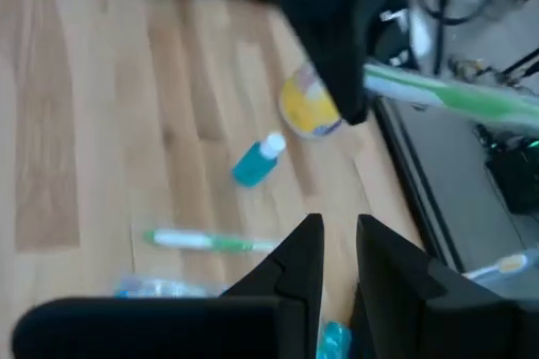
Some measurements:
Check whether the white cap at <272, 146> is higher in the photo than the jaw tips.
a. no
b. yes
b
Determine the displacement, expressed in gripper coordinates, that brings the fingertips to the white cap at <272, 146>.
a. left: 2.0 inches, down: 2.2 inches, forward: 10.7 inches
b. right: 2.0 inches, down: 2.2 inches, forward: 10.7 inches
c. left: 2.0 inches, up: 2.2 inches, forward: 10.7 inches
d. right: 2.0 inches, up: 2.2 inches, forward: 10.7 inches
a
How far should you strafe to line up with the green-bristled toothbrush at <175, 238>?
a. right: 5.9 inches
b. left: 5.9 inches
b
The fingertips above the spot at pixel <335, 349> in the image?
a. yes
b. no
a
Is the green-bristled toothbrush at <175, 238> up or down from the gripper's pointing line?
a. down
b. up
a
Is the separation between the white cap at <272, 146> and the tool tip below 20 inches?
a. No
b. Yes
b
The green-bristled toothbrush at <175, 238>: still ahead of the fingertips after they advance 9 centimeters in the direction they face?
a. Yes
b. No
a
